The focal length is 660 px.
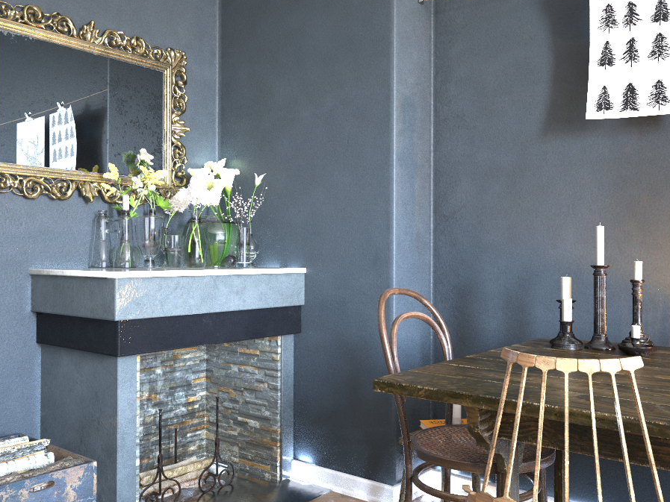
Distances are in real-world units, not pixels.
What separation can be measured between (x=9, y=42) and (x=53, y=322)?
111 centimetres

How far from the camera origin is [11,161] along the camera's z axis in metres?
2.59

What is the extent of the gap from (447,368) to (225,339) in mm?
1175

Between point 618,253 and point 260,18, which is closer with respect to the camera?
point 618,253

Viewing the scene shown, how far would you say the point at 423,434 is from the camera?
7.16 feet

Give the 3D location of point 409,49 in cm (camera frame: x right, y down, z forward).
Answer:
(32, -86, 284)

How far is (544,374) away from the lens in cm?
121

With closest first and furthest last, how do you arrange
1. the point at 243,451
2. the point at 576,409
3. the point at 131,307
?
1. the point at 576,409
2. the point at 131,307
3. the point at 243,451

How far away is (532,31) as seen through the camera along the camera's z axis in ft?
8.82

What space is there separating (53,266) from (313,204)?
114 cm

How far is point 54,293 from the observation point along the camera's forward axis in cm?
255

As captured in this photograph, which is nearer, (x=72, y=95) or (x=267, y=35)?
(x=72, y=95)

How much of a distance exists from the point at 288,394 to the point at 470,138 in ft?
4.62

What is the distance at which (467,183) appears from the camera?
2.87 m

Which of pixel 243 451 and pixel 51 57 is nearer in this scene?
pixel 51 57

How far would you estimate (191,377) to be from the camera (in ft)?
10.7

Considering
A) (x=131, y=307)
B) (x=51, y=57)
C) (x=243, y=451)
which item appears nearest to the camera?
(x=131, y=307)

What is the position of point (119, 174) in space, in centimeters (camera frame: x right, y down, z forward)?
(-97, -34, 296)

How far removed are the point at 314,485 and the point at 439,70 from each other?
1.93 meters

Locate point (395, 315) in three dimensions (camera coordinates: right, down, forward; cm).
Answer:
(25, 27, 275)

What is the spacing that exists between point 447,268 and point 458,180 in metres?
0.39

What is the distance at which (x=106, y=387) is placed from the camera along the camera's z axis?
2.40 meters

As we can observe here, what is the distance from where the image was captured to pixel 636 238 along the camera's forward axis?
8.00ft
